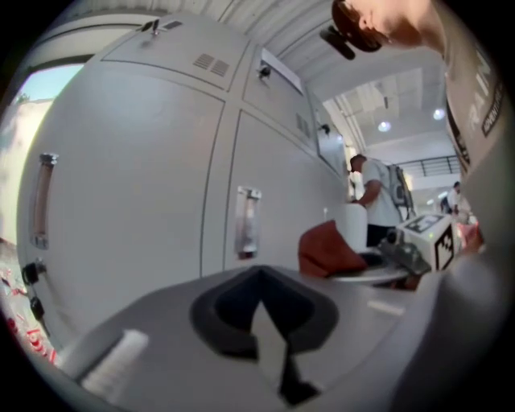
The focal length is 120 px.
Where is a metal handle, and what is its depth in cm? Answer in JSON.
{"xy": [247, 202], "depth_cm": 18.4}
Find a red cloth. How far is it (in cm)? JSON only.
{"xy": [324, 252], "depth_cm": 10.9}
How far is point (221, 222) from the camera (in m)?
0.157
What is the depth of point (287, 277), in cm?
8.2
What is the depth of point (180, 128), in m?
0.126
